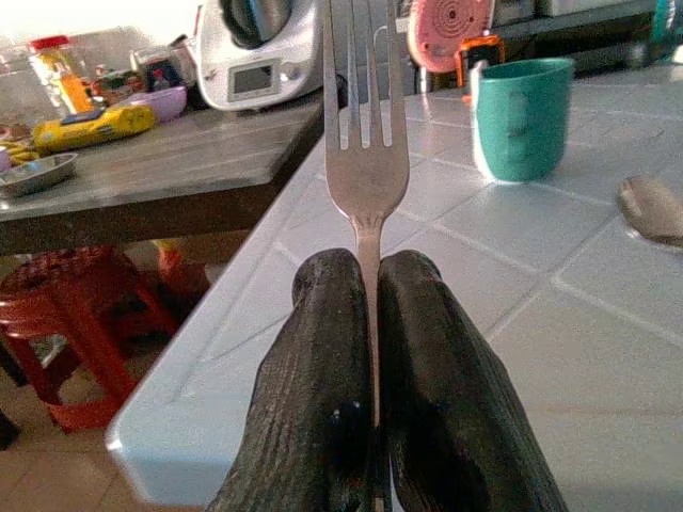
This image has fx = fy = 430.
**Question:** Find the depth of the spot at pixel x=656, y=24.
**Answer:** Roughly 64 centimetres from the viewpoint.

**Question:** At what distance from the camera does the spot at pixel x=480, y=246 appear?
**Answer:** 30 centimetres or so.

**Question:** What is the Euclidean distance between the spot at pixel x=656, y=24 and the spot at pixel x=157, y=403?
**Answer:** About 81 centimetres, straight-line.

**Question:** Tell me the distance from the viewpoint to the spot at pixel x=181, y=165.
**Answer:** Roughly 67 centimetres from the viewpoint.

